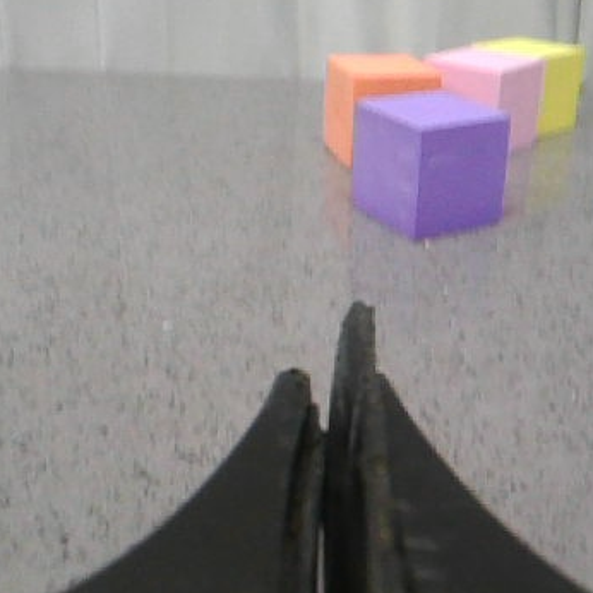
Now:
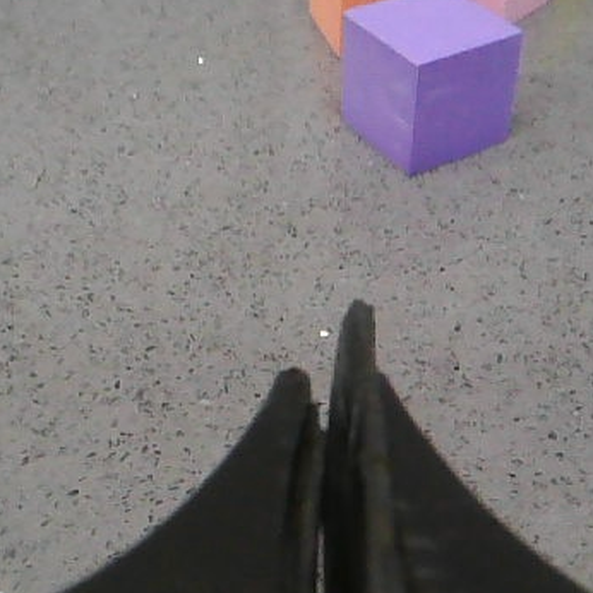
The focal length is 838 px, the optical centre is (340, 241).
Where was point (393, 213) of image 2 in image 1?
[400, 263]
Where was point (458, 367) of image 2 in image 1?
[462, 361]
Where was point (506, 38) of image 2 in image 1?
[497, 122]
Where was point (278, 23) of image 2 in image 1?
[296, 148]
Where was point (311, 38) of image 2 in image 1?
[324, 157]
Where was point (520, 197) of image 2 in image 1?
[514, 257]
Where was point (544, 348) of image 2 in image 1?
[541, 351]
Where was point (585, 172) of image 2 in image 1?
[572, 243]
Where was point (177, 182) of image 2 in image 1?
[204, 239]
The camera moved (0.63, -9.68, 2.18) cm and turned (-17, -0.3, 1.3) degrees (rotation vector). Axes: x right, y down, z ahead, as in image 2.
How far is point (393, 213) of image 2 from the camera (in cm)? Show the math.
In image 1: (400, 263)
Lens distortion: small
Corrected for the turn = (400, 263) rotated by (17, 0.3, -1.3) degrees = (404, 7)
Shift in y = 7 − 213 = -206 px
Pixels from centre = 7 − 241 = -234 px
Depth = (focal length × move down − pixels from centre × move ahead) / shift = (838 × (-9.68) − (-234) × 2.18) / (-206) = (-8111.84 − (-510.12)) / (-206) = -7601.72 / (-206) = 36.9 cm
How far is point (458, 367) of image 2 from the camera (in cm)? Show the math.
In image 1: (462, 361)
Lens distortion: small
Corrected for the turn = (462, 361) rotated by (17, 0.3, -1.3) degrees = (467, 108)
Shift in y = 108 − 367 = -259 px
Pixels from centre = 108 − 241 = -133 px
Depth = (focal length × move down − pixels from centre × move ahead) / shift = (838 × (-9.68) − (-133) × 2.18) / (-259) = (-8111.84 − (-289.94)) / (-259) = -7821.9 / (-259) = 30.2 cm
